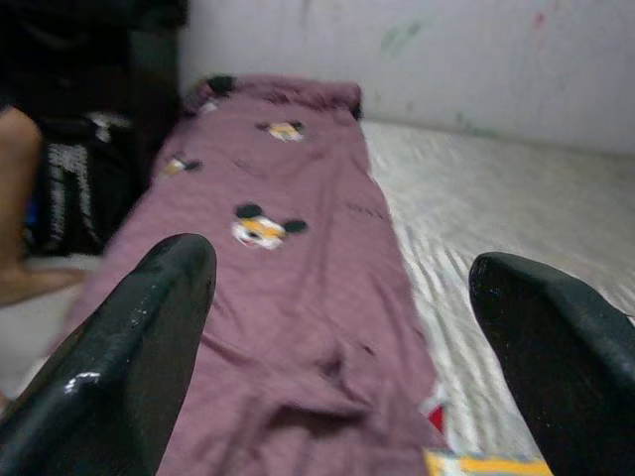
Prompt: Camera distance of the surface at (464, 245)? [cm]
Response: Seen from the camera, the surface at (464, 245) lies at a depth of 77.0 cm.

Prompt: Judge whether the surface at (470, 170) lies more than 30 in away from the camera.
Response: yes

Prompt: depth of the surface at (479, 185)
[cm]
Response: From the viewpoint of this photo, the surface at (479, 185) is 102.0 cm away.

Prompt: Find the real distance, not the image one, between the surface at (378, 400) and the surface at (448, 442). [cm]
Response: The surface at (448, 442) lies at a distance from the surface at (378, 400) of about 10.0 cm.

